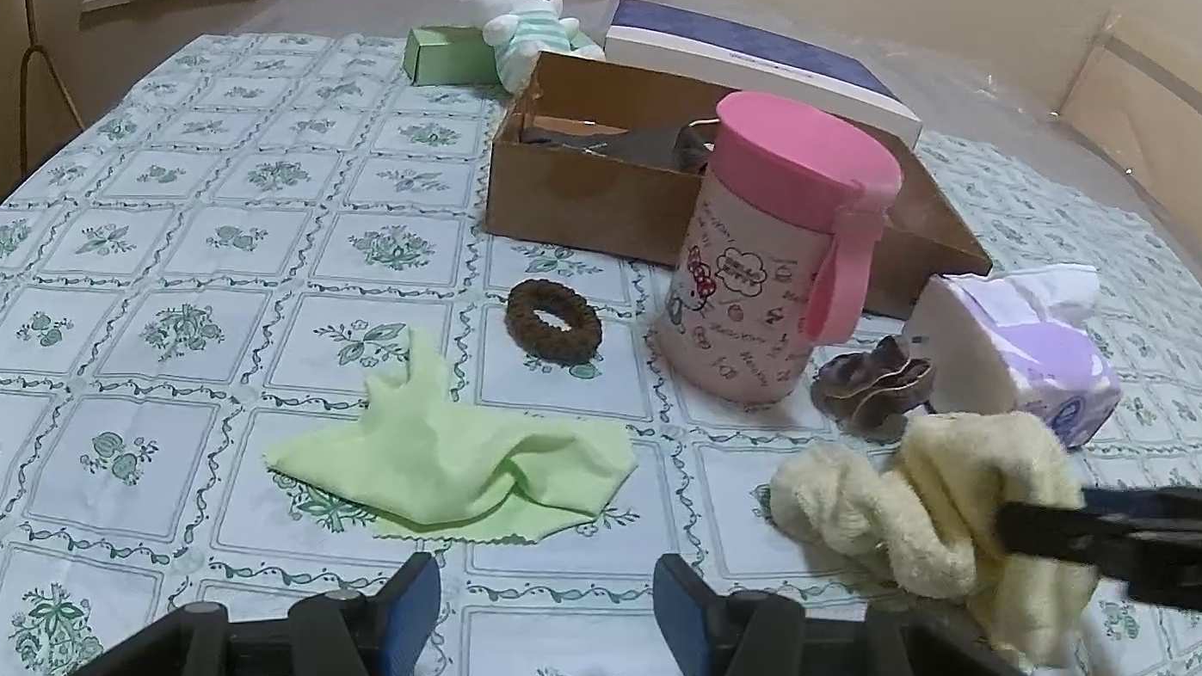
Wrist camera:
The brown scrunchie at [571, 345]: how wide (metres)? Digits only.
0.051
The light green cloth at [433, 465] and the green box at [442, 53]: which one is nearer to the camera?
light green cloth
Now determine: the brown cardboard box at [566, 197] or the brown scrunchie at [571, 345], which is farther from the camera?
brown cardboard box
